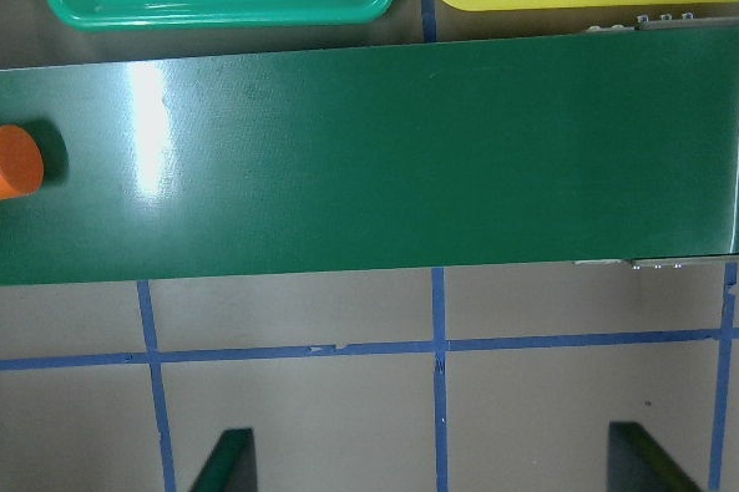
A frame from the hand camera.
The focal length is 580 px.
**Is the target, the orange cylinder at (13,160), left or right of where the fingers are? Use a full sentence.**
Relative to the gripper, the orange cylinder at (13,160) is on the left.

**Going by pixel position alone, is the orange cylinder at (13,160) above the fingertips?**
Yes.

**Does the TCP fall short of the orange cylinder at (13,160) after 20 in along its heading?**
No.

